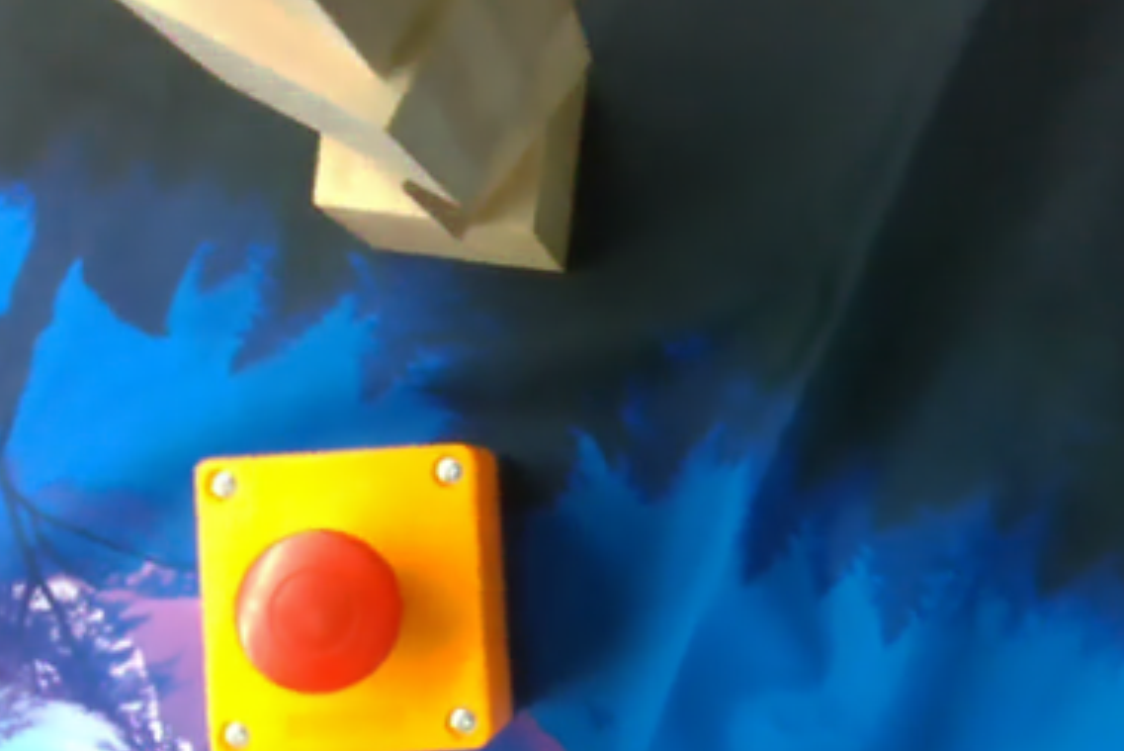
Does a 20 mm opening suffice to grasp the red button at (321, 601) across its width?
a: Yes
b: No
b

